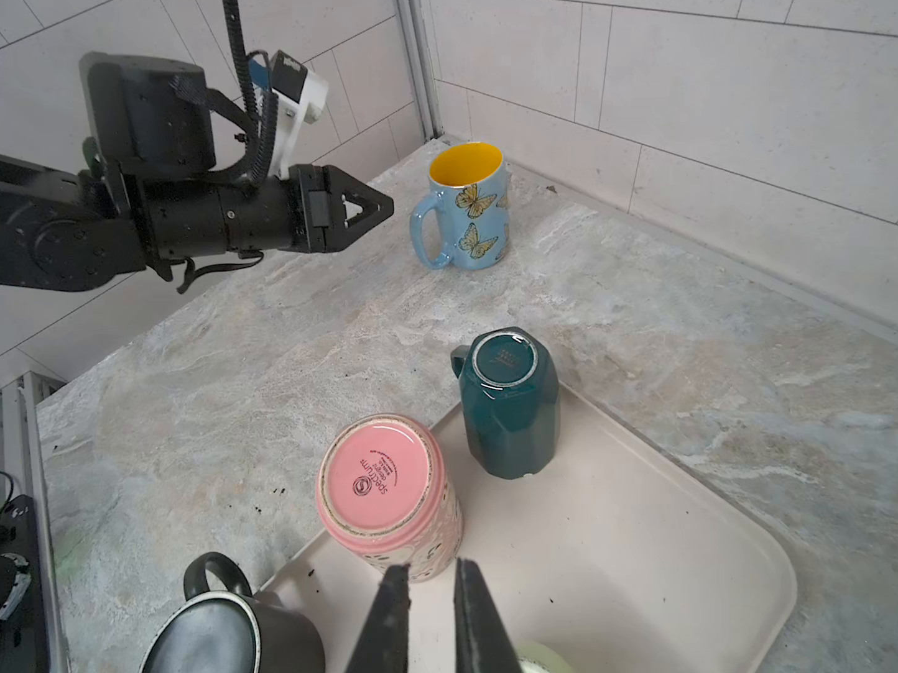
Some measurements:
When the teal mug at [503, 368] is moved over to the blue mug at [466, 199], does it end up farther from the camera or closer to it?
farther
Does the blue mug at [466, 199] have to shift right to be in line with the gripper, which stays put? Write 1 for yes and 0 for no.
0
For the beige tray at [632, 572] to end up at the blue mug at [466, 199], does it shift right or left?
left
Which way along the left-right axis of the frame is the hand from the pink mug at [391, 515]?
right
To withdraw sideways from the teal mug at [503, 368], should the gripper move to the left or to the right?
left
